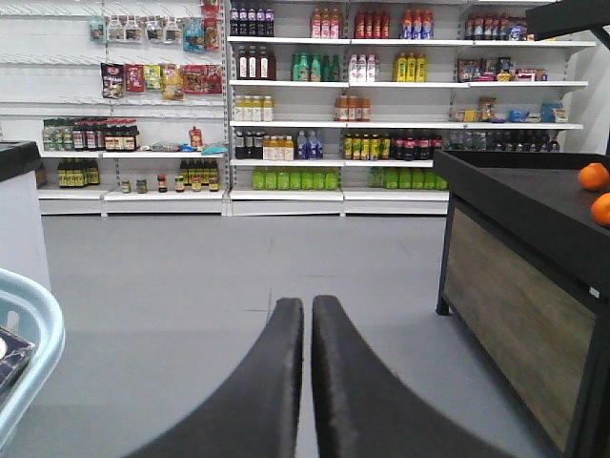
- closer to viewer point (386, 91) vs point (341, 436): Point (341, 436).
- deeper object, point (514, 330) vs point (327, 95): Point (327, 95).
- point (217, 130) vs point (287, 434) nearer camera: Point (287, 434).
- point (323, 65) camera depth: 3.6 meters.
